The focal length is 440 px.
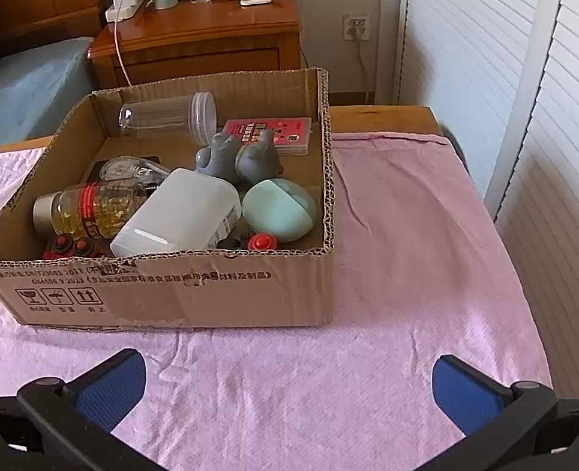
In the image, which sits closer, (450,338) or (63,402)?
(63,402)

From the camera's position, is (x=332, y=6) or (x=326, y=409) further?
(x=332, y=6)

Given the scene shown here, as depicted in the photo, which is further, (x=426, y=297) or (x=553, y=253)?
(x=553, y=253)

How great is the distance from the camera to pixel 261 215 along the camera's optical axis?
32.9 cm

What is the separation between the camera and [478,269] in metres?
0.32

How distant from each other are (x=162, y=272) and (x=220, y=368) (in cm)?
7.8

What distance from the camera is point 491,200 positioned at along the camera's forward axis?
718 mm

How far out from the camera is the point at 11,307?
0.29 m

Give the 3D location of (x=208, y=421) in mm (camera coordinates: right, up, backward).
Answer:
(-51, -116, -260)

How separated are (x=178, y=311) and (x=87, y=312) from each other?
0.07 m

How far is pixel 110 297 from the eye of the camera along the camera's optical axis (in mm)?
276

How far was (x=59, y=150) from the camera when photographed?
37.6 centimetres

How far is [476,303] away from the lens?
306 mm

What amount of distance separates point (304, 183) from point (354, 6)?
108.8 cm

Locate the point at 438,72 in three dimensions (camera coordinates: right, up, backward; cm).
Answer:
(36.3, 40.1, -100.6)

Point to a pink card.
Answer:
[273, 135]

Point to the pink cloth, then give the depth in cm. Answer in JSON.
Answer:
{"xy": [306, 369], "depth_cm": 28.3}

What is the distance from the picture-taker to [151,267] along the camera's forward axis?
0.25 metres

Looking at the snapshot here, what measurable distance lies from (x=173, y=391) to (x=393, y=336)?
15.3 centimetres
